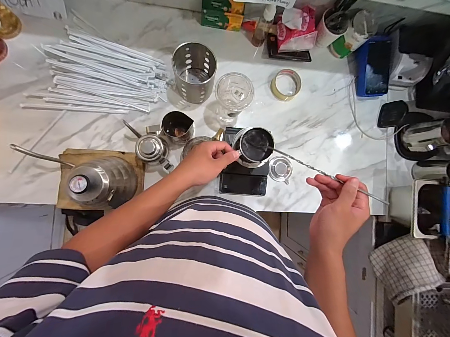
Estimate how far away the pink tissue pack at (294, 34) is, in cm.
57.0
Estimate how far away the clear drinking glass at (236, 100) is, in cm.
53.7
